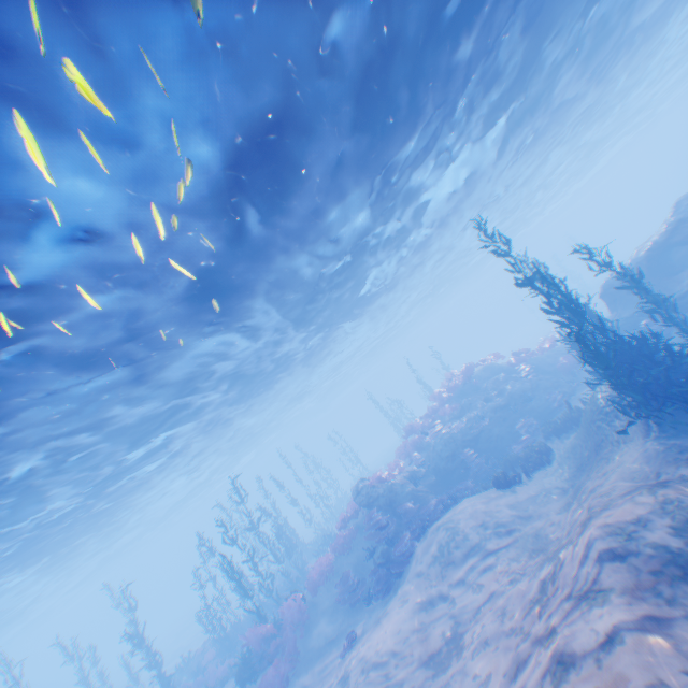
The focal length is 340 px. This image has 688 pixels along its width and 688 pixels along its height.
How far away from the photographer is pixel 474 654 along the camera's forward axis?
697 cm

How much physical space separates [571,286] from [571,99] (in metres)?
59.1

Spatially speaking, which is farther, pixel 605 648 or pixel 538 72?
pixel 538 72

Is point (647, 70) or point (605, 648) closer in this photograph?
point (605, 648)

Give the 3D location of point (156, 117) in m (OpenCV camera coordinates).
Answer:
(-3.41, -4.11, 6.25)

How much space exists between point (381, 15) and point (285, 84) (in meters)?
2.64

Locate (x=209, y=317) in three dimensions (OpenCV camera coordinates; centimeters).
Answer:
(-514, -100, 1309)

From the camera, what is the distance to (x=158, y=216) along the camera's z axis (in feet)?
19.5

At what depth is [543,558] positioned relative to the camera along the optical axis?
7.49m

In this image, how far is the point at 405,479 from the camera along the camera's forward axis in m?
18.0

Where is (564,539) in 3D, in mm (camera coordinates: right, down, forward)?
(4254, 3758, 6625)

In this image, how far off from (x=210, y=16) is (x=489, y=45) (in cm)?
958

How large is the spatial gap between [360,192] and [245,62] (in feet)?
22.9

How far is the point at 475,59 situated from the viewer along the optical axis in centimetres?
1101

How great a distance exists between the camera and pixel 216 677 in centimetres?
1866

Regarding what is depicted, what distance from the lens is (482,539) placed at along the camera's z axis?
1073 cm

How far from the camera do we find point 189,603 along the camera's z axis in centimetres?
5803

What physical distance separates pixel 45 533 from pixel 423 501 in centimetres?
2288

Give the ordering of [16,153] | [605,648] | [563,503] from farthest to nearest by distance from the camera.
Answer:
[563,503] > [16,153] > [605,648]

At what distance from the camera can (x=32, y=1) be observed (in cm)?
328

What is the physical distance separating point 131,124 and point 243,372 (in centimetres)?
1602

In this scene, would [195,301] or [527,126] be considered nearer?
[195,301]

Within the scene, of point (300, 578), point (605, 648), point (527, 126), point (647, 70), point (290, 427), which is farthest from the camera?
point (290, 427)
